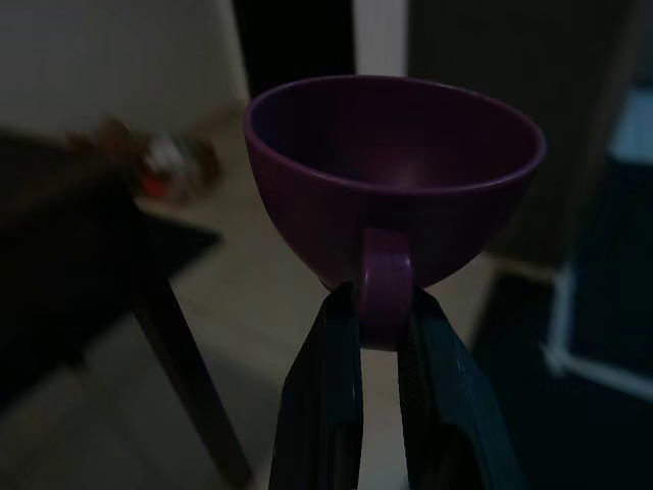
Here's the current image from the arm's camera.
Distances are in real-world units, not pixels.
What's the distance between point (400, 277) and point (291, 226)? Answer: About 40 mm.
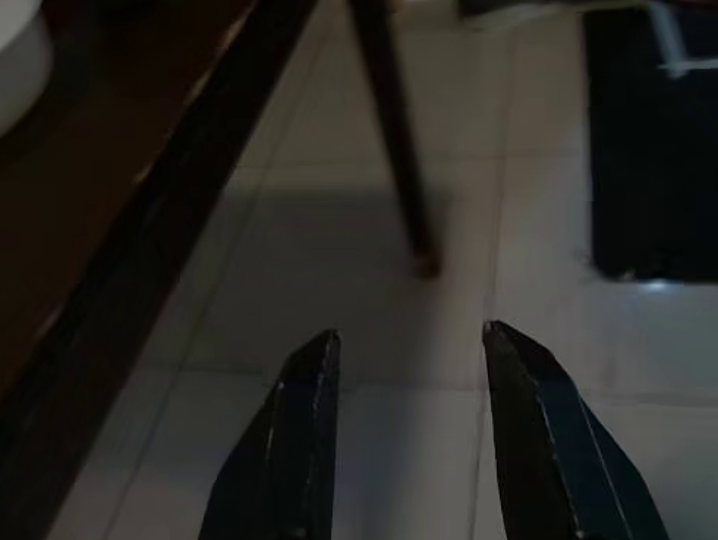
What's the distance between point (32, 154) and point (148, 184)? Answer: About 81 mm.
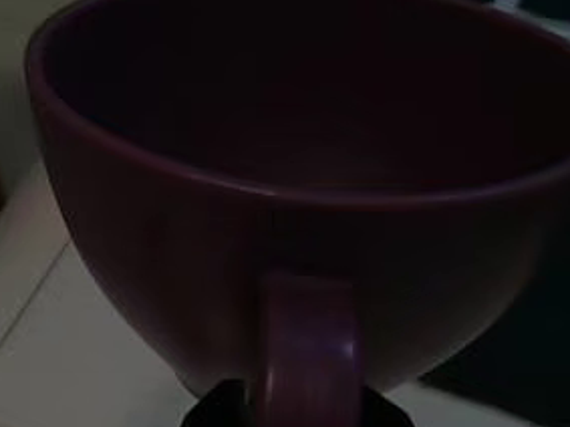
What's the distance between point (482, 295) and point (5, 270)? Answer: About 789 mm.
